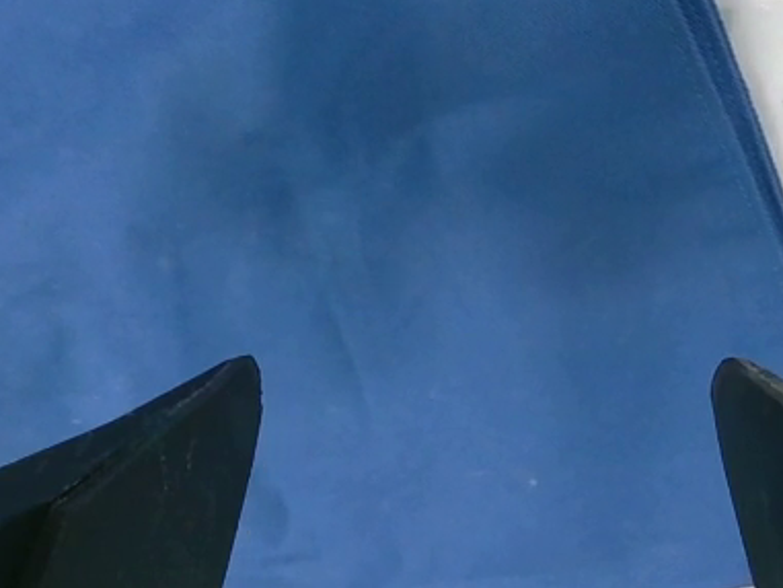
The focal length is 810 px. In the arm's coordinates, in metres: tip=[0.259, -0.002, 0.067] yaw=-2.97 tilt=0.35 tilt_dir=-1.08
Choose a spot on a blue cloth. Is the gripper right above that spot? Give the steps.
Blue cloth: at (333, 77)
Going straight down, the gripper lands at: (512, 246)
Error right in the picture: about -0.038 m
Error up in the picture: about 0.041 m
Picture right, in the arm's axes = (cos(yaw), sin(yaw)) = (cos(-2.97), sin(-2.97)) = (-0.985, -0.171)
Picture up, in the arm's axes = (-sin(yaw), cos(yaw)) = (0.171, -0.985)
Move = error right * picture right + error up * picture up = -0.038 * (-0.985, -0.171) + 0.041 * (0.171, -0.985) = (0.044, -0.034) m
New position = tip + move = (0.259, -0.002) + (0.044, -0.034) = (0.303, -0.036) m
Length of the move = sqrt(0.044^2 + (-0.034)^2) = 0.056 m
Lined up (within 0.02 m)? 0.056 >= 0.02, so no
